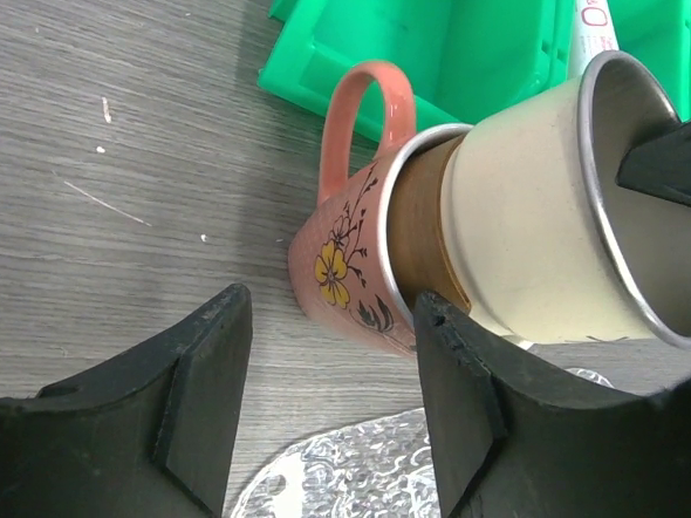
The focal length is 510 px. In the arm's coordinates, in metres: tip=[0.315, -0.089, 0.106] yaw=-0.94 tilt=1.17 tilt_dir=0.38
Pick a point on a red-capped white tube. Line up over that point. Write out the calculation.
Red-capped white tube: at (594, 34)
Spot straight below the gripper: (233, 321)
Offset right in the image ≈ 0.176 m
Offset up in the image ≈ 0.160 m
Image right, in the arm's axes = (cos(yaw), sin(yaw)) = (cos(-0.94), sin(-0.94)) = (0.590, -0.808)
Image up, in the arm's axes = (-sin(yaw), cos(yaw)) = (0.808, 0.590)
Move = offset right × image right + offset up × image up = 0.176 × (0.590, -0.808) + 0.160 × (0.808, 0.590) = (0.233, -0.048) m
Goal = tip + move = (0.315, -0.089) + (0.233, -0.048) = (0.548, -0.137) m
Length of the move = √(0.233² + (-0.048)²) = 0.238 m
Lined up already (within 0.02 m)? 0.238 ≥ 0.02, so no
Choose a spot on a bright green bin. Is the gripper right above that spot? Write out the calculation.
Bright green bin: at (463, 16)
Spot straight below the gripper: (233, 321)
Offset right in the image ≈ 0.128 m
Offset up in the image ≈ 0.187 m
Image right, in the arm's axes = (cos(yaw), sin(yaw)) = (cos(-0.94), sin(-0.94)) = (0.590, -0.808)
Image up, in the arm's axes = (-sin(yaw), cos(yaw)) = (0.808, 0.590)
Move = offset right × image right + offset up × image up = 0.128 × (0.590, -0.808) + 0.187 × (0.808, 0.590) = (0.227, 0.007) m
Goal = tip + move = (0.315, -0.089) + (0.227, 0.007) = (0.542, -0.082) m
Length of the move = √(0.227² + 0.007²) = 0.227 m
Lined up (within 0.02 m)? 0.227 ≥ 0.02, so no
